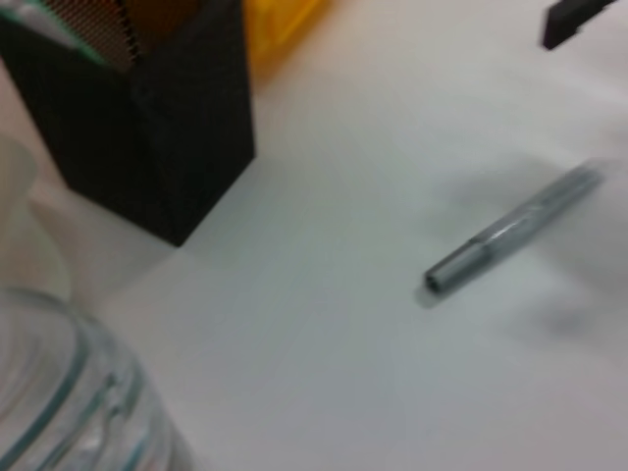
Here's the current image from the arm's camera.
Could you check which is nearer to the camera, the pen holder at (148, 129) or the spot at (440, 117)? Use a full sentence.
In this photo, of the pen holder at (148, 129) and the spot at (440, 117), the one closer to the camera is the pen holder at (148, 129).
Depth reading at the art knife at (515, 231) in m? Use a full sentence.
The z-distance from the camera to the art knife at (515, 231) is 0.285 meters.
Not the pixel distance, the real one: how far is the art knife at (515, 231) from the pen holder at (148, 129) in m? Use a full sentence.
In the real scene, the art knife at (515, 231) and the pen holder at (148, 129) are separated by 0.174 meters, point to point.
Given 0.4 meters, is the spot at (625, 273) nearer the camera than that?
Yes.
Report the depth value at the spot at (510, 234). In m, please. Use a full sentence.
The spot at (510, 234) sits 0.284 meters from the camera.
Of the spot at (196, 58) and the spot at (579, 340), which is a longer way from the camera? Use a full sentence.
Of the spot at (196, 58) and the spot at (579, 340), the one sitting further away is the spot at (579, 340).
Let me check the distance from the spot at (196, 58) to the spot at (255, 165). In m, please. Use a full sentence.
Measured in 3D, the distance from the spot at (196, 58) to the spot at (255, 165) is 0.097 meters.
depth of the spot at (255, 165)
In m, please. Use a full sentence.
The spot at (255, 165) sits 0.317 meters from the camera.
